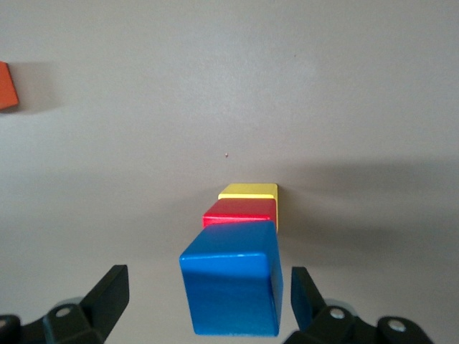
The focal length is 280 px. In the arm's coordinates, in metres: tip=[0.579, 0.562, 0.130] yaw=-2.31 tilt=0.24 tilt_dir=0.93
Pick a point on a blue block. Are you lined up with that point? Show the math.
Blue block: at (233, 287)
Spot straight below the gripper: (213, 274)
Offset right in the image ≈ 0.016 m
Offset up in the image ≈ 0.004 m
Image right, in the arm's axes = (cos(yaw), sin(yaw)) = (cos(-2.31), sin(-2.31)) = (-0.674, -0.739)
Image up, in the arm's axes = (-sin(yaw), cos(yaw)) = (0.739, -0.674)
Move = offset right × image right + offset up × image up = 0.016 × (-0.674, -0.739) + 0.004 × (0.739, -0.674) = (-0.008, -0.015) m
Target = tip + move = (0.579, 0.562) + (-0.008, -0.015) = (0.571, 0.547) m
Distance to move = √((-0.008)² + (-0.015)²) = 0.017 m
Lined up (within 0.02 m)? 0.017 < 0.02, so yes
